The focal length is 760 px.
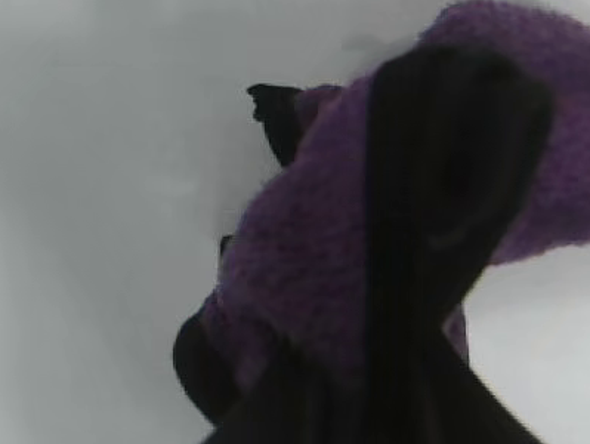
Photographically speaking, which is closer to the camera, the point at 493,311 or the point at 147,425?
the point at 493,311

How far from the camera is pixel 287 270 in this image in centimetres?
10.2

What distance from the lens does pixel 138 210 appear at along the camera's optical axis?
0.199 meters

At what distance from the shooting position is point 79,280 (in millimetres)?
212

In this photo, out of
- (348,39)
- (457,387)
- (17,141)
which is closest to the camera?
(457,387)

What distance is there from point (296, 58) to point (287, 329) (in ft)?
0.292

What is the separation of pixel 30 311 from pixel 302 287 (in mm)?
141

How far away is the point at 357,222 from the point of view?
10.2cm

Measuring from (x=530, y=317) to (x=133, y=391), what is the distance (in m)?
0.110

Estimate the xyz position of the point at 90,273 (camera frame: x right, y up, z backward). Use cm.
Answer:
(-5.4, -1.3, -20.9)

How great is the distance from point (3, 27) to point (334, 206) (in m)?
0.132

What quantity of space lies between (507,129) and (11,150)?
14.5cm

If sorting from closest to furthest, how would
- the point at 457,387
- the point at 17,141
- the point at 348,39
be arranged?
the point at 457,387, the point at 348,39, the point at 17,141

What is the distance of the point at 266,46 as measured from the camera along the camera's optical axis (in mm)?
175

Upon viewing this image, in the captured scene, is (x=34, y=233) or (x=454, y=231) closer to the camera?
(x=454, y=231)

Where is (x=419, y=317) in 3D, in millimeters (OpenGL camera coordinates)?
(16, -13, -100)

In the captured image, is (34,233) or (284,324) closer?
(284,324)

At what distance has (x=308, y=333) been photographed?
100 mm

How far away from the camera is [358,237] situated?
0.102m

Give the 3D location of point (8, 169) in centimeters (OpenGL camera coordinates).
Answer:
(-7.6, 1.4, -20.9)

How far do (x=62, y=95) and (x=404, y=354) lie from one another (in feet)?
0.431

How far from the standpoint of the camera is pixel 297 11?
171 millimetres

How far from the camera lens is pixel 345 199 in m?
0.103
